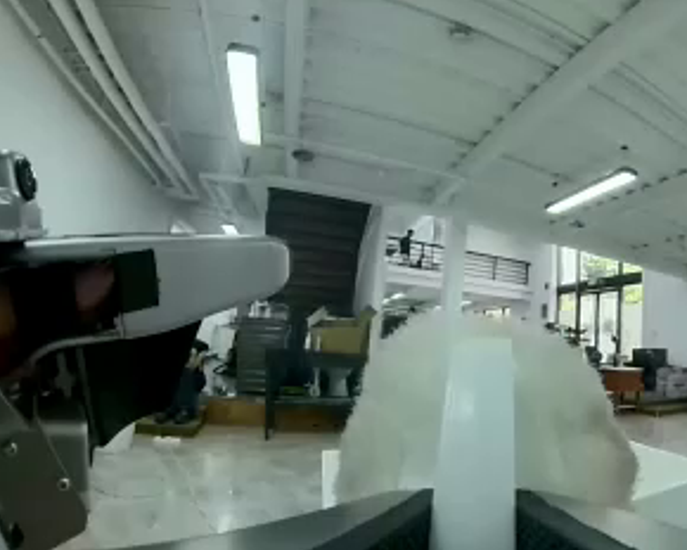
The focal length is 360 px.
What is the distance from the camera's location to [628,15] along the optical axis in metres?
1.35

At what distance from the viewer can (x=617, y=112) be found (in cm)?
213.6

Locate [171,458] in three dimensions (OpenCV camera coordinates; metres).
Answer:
(-1.478, 1.409, 2.792)

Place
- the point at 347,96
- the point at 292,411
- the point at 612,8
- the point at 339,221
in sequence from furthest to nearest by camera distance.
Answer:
the point at 339,221, the point at 292,411, the point at 347,96, the point at 612,8

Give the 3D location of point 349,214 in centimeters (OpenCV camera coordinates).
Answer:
(6.7, -84.2, 516.7)

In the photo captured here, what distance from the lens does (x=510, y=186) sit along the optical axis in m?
3.85

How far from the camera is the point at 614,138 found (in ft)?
8.01

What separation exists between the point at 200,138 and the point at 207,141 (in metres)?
0.08

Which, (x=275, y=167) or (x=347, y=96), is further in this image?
(x=275, y=167)

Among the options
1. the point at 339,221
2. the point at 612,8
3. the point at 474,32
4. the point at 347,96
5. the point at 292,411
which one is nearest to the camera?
the point at 612,8

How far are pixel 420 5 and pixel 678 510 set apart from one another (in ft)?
9.19

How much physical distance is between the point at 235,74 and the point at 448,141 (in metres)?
1.94

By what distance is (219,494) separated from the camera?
7.139ft

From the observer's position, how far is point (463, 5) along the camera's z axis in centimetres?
179.1

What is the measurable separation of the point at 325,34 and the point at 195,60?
3.625 feet

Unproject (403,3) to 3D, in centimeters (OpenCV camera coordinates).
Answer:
(23.7, -159.7, 189.7)

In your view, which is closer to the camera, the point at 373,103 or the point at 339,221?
the point at 373,103

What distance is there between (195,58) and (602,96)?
304.9 centimetres

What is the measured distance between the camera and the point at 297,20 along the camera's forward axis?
6.647 feet

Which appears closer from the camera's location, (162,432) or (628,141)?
(628,141)

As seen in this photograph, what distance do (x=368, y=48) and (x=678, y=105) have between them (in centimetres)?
228.7

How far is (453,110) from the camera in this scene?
2.80 metres

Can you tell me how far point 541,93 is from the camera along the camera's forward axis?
2.19 m
